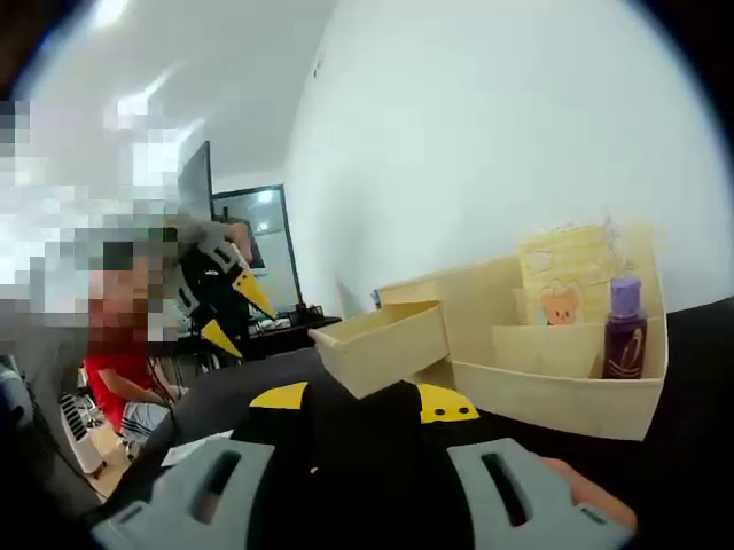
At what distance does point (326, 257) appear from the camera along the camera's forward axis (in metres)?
1.504

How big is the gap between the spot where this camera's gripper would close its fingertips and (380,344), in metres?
0.079

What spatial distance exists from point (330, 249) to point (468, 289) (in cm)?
119.2

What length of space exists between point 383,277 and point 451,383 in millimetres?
666

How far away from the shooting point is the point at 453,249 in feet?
1.815

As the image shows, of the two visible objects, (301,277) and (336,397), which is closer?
(336,397)

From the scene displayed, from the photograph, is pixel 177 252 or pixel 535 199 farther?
pixel 535 199

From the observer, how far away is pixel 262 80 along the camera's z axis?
114.7 cm

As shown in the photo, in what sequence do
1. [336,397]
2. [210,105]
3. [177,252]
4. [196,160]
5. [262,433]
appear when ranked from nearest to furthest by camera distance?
[262,433], [177,252], [336,397], [196,160], [210,105]

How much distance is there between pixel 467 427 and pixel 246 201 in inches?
113.90

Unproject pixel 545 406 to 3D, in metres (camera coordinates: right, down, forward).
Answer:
(0.141, 0.104, 0.130)

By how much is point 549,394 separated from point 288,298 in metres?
2.613

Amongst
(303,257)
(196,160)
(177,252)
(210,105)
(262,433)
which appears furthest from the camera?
(303,257)

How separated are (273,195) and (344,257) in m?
1.811

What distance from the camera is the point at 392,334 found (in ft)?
0.697

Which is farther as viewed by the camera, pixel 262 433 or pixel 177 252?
pixel 177 252

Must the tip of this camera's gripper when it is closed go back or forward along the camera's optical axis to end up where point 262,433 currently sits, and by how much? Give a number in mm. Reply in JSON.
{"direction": "back", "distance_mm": 68}

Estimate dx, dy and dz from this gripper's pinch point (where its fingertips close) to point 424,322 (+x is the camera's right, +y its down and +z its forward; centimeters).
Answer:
(4.5, -0.9, 9.9)

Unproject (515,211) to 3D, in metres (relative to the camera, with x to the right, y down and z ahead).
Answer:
(0.278, -0.118, 0.380)

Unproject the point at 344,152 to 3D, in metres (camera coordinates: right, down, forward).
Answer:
(-0.098, -0.546, 0.990)

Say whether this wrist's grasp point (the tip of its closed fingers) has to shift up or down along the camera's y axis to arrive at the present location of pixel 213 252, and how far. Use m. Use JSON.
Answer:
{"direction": "up", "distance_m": 0.078}

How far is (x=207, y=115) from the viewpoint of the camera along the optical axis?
1.228 meters

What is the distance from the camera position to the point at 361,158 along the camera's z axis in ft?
2.825

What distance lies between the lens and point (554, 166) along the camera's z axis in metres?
0.285

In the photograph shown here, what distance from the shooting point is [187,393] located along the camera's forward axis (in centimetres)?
38.8

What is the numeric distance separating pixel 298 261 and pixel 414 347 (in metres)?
2.290

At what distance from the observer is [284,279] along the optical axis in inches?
99.94
